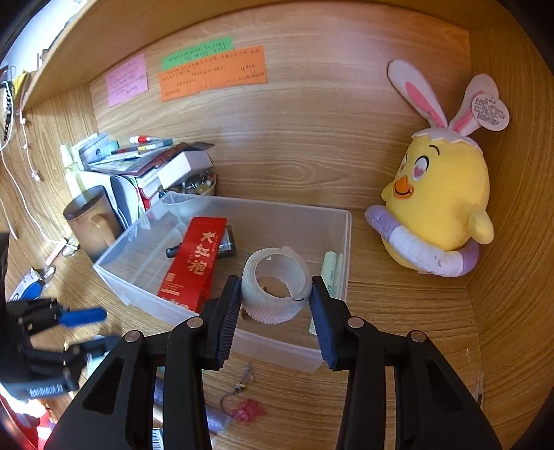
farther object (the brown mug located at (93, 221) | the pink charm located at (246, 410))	the brown mug
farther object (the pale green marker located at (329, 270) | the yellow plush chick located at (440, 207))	the pale green marker
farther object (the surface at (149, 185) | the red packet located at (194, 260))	the surface at (149, 185)
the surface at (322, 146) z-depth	30.5 cm
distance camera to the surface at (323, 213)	23.4 cm
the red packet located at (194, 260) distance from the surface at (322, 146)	24.3 cm
